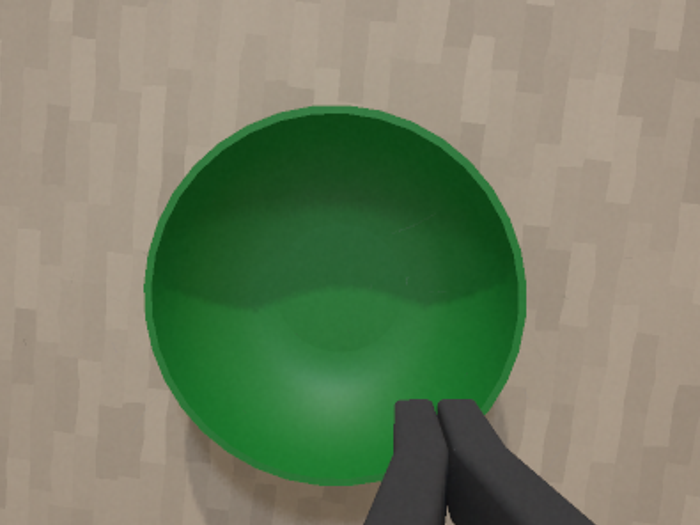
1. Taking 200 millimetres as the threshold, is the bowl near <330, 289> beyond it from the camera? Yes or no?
yes
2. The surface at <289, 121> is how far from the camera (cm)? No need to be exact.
It's roughly 23 centimetres from the lens.
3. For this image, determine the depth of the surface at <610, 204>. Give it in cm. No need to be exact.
I'd estimate 27 centimetres.
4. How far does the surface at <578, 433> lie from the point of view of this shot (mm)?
280 millimetres.
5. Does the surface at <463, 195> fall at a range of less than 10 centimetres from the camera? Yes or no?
no
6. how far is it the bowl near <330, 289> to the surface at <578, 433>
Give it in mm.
It comes to 131 millimetres.
